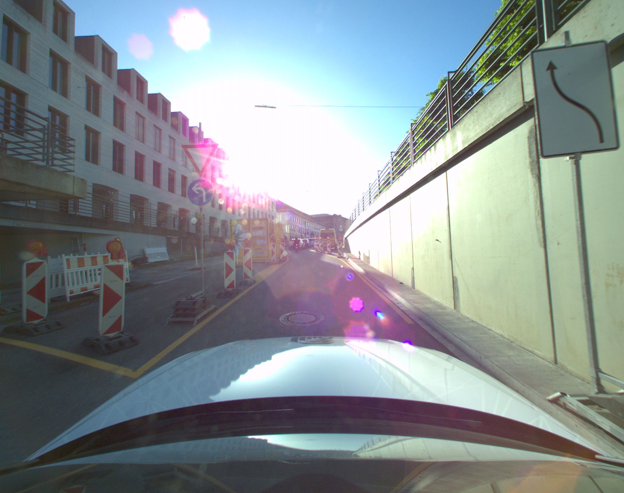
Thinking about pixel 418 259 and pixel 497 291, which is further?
pixel 418 259

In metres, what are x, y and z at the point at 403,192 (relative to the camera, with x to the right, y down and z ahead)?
(2.54, -1.48, 7.27)

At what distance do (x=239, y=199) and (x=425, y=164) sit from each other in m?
45.3

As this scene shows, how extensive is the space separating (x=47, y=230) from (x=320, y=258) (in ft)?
48.3

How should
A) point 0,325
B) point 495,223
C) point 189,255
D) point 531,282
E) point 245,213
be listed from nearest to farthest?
point 531,282
point 495,223
point 0,325
point 189,255
point 245,213

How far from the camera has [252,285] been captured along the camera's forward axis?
851cm

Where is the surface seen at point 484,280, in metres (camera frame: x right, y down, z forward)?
(2.60, 0.50, 4.00)

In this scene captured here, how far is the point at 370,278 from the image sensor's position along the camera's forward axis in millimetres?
9636

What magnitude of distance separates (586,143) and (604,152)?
0.52 feet

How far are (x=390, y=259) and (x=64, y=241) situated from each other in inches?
582

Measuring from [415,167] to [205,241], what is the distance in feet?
74.1

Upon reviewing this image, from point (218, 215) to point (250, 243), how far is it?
84.5ft

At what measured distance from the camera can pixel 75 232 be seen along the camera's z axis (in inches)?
476

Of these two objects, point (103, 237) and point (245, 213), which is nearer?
point (103, 237)

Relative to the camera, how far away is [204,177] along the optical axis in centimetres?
578

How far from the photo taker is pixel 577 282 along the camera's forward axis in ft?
8.34

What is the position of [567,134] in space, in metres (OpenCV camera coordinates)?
(2.13, -0.92, 2.17)

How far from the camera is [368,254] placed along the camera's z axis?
43.6 feet

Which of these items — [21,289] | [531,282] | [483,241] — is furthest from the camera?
[21,289]

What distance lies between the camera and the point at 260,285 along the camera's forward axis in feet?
28.2

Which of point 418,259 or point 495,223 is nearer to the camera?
point 495,223

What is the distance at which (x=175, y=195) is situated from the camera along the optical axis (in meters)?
29.0

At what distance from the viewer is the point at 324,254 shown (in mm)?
23234
